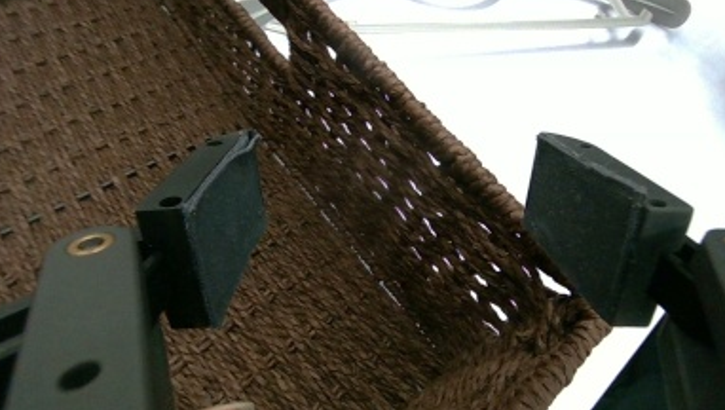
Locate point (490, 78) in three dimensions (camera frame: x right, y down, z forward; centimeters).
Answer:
(10.1, -9.9, 31.9)

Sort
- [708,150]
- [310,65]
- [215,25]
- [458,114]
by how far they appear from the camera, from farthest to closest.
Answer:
[708,150], [458,114], [215,25], [310,65]

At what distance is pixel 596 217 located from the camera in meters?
0.082

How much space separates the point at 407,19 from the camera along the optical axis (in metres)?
0.337

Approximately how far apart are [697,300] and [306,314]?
6.74 inches

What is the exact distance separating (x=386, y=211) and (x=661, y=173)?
245 mm

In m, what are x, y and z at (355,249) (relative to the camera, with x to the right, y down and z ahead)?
(-0.003, 0.025, 0.229)

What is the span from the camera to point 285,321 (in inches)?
8.15

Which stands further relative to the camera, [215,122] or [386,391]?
[215,122]

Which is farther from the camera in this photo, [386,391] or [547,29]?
[547,29]

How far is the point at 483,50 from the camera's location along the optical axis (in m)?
0.334

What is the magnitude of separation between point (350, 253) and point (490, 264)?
0.104 meters

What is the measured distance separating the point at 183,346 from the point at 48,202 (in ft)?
0.351

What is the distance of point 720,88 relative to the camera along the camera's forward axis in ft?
1.184

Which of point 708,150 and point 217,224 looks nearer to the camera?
point 217,224

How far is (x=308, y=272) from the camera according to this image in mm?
221

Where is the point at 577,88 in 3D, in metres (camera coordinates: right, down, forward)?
(0.177, -0.096, 0.331)

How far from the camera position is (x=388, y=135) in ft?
0.494

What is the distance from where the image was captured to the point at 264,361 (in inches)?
7.76

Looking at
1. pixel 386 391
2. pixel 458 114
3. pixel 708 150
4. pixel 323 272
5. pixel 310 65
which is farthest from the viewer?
pixel 708 150

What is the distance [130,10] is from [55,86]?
79mm

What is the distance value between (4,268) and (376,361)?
0.602 ft

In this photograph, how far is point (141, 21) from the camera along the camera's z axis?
28.8cm
